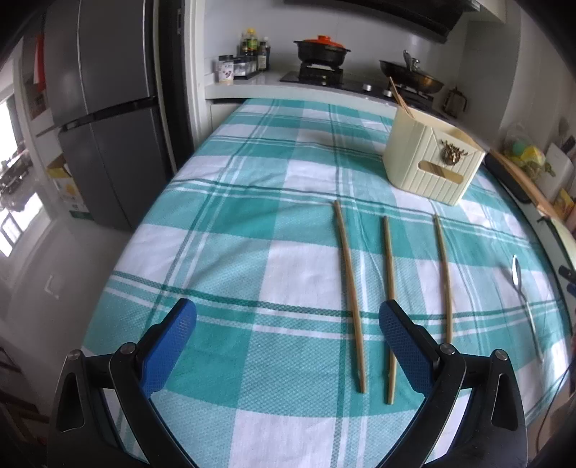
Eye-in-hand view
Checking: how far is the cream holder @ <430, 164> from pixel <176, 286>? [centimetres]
39.7 cm

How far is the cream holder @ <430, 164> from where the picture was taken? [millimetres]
294 mm

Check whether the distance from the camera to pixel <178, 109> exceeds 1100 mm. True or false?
false

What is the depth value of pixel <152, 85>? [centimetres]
53.4 cm

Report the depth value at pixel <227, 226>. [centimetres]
25.8 cm

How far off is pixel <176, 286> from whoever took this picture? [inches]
7.9 in

